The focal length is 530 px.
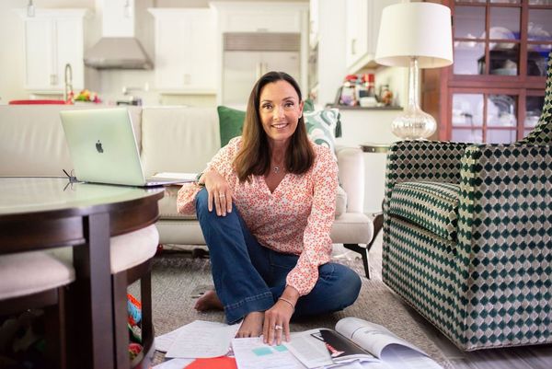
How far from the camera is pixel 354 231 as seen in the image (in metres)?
2.32

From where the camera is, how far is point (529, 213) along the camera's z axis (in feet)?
4.85

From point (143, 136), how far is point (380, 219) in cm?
133

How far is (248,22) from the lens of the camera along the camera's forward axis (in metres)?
6.77

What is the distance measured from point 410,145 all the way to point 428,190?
1.28ft

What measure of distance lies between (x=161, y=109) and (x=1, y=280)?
208cm

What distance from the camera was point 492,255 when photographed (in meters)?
1.46

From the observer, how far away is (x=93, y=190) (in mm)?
1295

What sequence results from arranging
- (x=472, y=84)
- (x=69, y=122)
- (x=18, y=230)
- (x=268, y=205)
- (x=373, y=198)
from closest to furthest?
1. (x=18, y=230)
2. (x=69, y=122)
3. (x=268, y=205)
4. (x=472, y=84)
5. (x=373, y=198)

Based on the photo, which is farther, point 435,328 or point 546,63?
point 546,63

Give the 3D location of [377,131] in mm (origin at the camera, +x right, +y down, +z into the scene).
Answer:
(777, -408, 4020)

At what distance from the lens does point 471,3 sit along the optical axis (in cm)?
352

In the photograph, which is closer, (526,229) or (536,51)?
(526,229)

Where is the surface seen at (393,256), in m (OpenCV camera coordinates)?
(0.47, 0.29, 2.10)

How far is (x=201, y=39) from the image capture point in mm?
6992

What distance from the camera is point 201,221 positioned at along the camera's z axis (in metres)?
1.66

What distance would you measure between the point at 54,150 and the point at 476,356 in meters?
2.26

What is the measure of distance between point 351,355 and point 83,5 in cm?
700

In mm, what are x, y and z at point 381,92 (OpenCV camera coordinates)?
(867, -757, 4328)

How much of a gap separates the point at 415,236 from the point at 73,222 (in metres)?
1.26

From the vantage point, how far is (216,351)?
1.41 m

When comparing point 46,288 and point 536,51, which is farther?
point 536,51

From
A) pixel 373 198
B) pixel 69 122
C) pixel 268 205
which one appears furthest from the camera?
pixel 373 198
